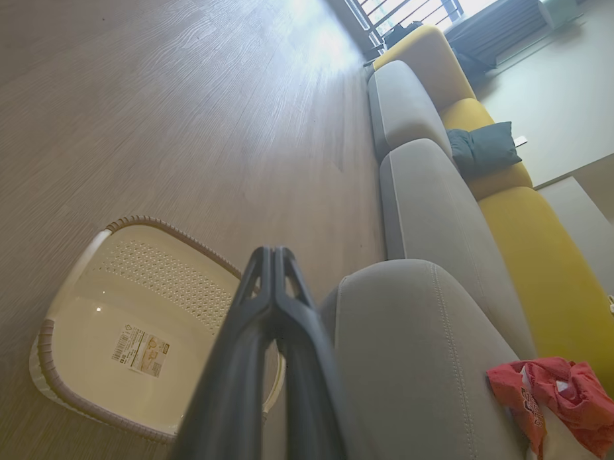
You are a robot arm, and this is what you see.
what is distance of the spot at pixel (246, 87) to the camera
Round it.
Depth: 107 centimetres.

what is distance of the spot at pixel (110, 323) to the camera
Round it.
Depth: 46 centimetres.

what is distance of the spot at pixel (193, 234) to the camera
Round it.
Depth: 65 centimetres.

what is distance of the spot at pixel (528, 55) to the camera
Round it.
Depth: 291 centimetres.

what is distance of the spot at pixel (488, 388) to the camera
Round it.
Depth: 56 centimetres.

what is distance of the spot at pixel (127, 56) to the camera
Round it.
Depth: 70 centimetres.

